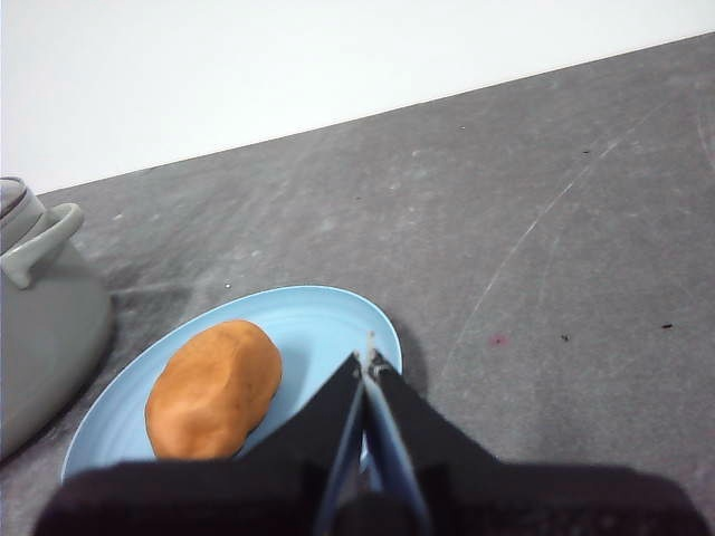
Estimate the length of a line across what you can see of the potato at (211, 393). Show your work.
Actual size ≈ 5.9 cm
Edges: (167, 364), (257, 424)
Size in the image = sqrt((257 - 167)^2 + (424 - 364)^2) = 108 px
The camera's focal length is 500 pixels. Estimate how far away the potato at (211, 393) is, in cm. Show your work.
Depth = focal length * actual size / size in the image = 500 * 5.9 / 108 = 27.3 cm
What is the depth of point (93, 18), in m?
0.742
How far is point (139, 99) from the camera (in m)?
0.807
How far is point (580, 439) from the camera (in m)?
0.234
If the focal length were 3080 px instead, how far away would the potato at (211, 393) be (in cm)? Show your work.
Depth = focal length * actual size / size in the image = 3080 * 5.9 / 108 = 168.3 cm
